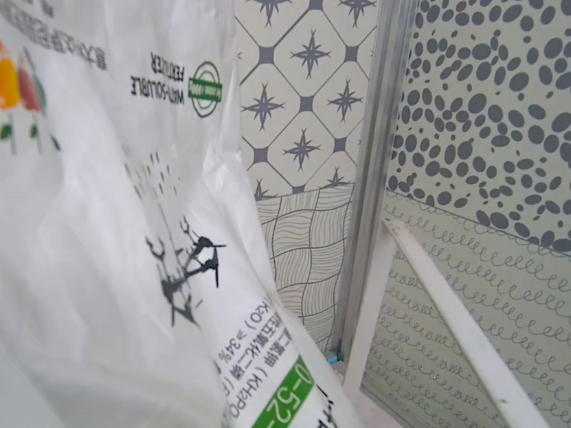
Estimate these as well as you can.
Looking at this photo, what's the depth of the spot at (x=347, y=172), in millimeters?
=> The spot at (x=347, y=172) sits about 719 millimeters away.
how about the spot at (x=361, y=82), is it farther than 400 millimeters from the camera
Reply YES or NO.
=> YES
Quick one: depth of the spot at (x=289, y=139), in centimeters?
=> Maybe 63.3 centimeters.
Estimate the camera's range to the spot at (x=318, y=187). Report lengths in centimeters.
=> The camera is 69.0 centimeters from the spot at (x=318, y=187).
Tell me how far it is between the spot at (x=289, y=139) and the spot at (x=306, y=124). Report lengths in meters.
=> Somewhere around 0.031 meters.
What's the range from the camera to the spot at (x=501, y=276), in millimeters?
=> Maybe 609 millimeters.
